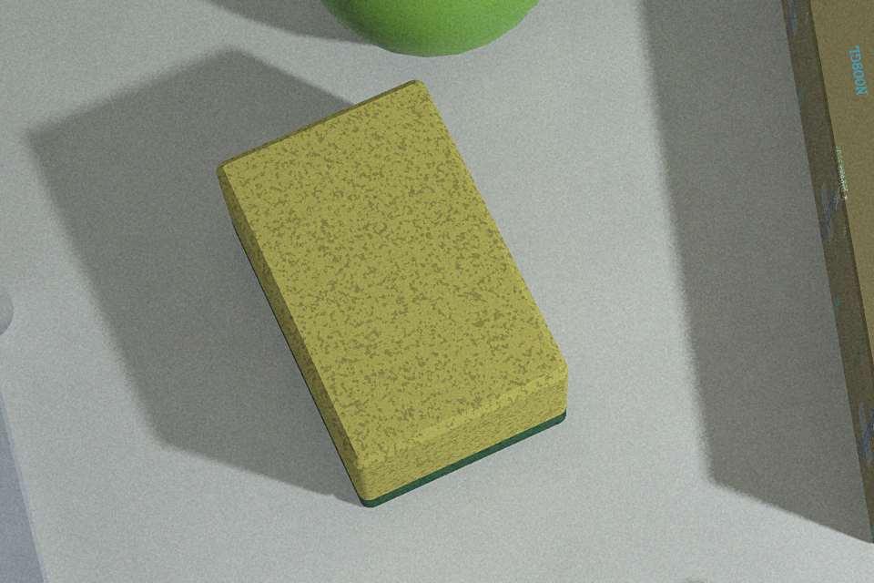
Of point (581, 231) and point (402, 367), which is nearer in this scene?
point (402, 367)

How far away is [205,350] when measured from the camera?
58.6 centimetres

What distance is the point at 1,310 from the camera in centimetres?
58.1

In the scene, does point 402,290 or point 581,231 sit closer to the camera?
point 402,290

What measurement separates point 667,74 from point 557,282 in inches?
2.55

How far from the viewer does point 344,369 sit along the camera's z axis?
0.544 m

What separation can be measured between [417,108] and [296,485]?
97 mm

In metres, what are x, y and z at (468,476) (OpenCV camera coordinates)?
(0.008, 0.045, 0.572)

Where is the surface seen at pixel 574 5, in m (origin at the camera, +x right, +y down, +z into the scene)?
(0.036, -0.075, 0.616)

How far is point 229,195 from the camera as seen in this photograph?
0.562m

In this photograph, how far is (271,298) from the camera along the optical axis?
0.562m

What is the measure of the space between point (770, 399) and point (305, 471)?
116 mm

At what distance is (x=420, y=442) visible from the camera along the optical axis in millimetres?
539

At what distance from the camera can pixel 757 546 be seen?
1.846ft

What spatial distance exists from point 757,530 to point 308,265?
0.412ft

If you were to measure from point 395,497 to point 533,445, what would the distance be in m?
0.036

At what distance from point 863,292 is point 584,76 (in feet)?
0.342

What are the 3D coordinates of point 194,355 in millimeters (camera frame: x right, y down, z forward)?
(-61, 16, 585)

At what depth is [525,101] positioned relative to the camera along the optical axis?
606 millimetres

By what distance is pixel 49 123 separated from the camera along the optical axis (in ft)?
2.000
